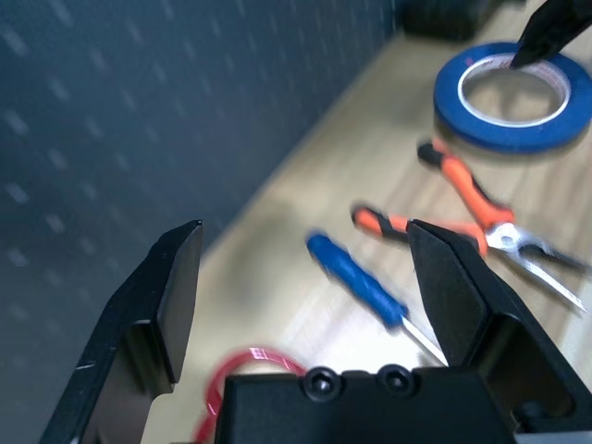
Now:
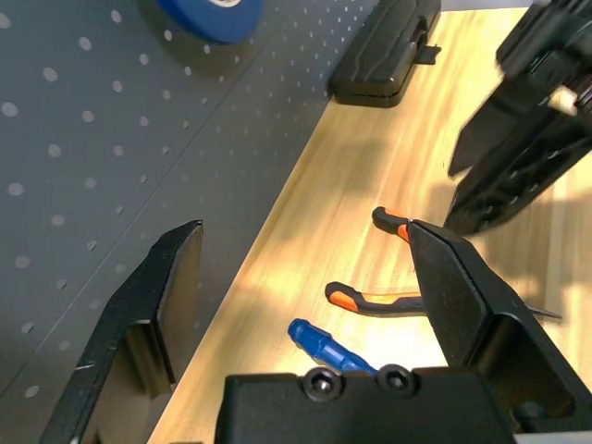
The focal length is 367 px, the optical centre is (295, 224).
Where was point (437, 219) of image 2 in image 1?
[487, 161]
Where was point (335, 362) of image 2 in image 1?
[349, 279]
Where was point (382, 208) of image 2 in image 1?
[430, 145]
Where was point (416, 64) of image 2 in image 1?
[505, 3]
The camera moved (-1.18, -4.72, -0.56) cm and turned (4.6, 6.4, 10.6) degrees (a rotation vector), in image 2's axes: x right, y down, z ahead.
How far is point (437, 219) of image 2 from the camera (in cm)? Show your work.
Same point in image 1: (487, 161)
Lens distortion: small
Without the rotation = (487, 161) rotated by (-4.6, -6.4, -10.6) degrees = (424, 165)
Disparity in y = 165 - 219 = -54 px
Pixels from centre = 165 - 224 = -59 px
Depth = (focal length × move down - pixels from centre × move ahead) / disparity = (367 × (-4.72) - (-59) × (-0.56)) / (-54) = (-1732.24 - 33.04) / (-54) = -1765.28 / (-54) = 32.7 cm
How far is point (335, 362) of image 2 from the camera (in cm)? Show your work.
Same point in image 1: (349, 279)
Lens distortion: small
Without the rotation = (349, 279) rotated by (-4.6, -6.4, -10.6) degrees = (320, 301)
Disparity in y = 301 - 362 = -61 px
Pixels from centre = 301 - 224 = 77 px
Depth = (focal length × move down - pixels from centre × move ahead) / disparity = (367 × (-4.72) - 77 × (-0.56)) / (-61) = (-1732.24 - (-43.12)) / (-61) = -1689.12 / (-61) = 27.7 cm
